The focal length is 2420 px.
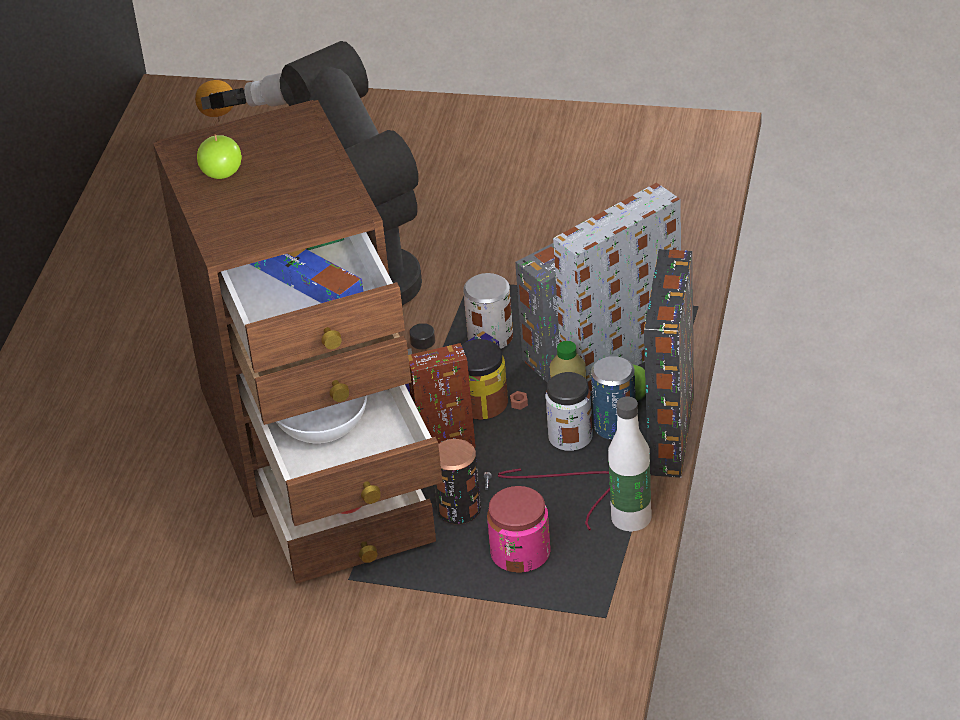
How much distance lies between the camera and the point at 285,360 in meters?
3.31

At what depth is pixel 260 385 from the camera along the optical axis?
3325 mm

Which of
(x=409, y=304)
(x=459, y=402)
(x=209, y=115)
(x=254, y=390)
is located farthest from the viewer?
(x=209, y=115)

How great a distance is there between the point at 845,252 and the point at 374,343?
2.04 metres

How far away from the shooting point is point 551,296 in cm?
373.8

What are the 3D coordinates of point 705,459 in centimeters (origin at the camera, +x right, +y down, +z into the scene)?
(45.0, 19.9, 482.4)

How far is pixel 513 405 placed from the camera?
380.4 centimetres

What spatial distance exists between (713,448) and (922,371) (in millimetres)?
485

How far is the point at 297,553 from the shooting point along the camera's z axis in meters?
3.50

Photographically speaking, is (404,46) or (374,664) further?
(404,46)

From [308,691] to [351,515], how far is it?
1.087ft

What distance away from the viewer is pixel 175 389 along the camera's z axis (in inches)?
153.45

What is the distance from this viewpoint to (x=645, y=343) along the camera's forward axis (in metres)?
3.50

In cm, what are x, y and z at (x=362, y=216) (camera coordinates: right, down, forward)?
(-16.5, -20.2, 340.1)

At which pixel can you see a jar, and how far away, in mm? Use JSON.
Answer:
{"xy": [518, 529], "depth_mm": 3480}

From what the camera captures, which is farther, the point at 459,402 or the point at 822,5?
the point at 822,5

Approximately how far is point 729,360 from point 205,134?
1765mm

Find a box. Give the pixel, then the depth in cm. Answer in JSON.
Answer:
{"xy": [311, 275], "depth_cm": 339.9}

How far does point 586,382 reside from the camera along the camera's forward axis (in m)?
3.68
